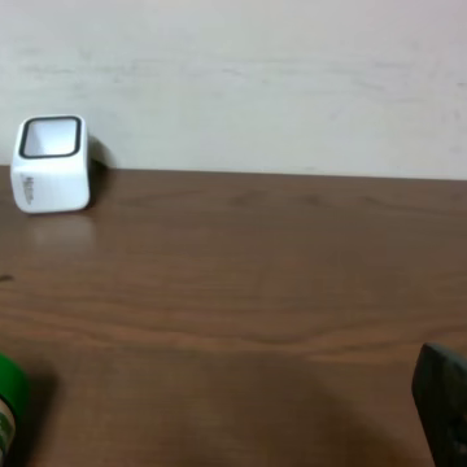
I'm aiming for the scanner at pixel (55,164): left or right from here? left
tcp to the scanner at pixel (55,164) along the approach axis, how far 398 millimetres
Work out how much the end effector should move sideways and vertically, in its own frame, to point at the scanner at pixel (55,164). left by 164 millimetres / down by 58 millimetres
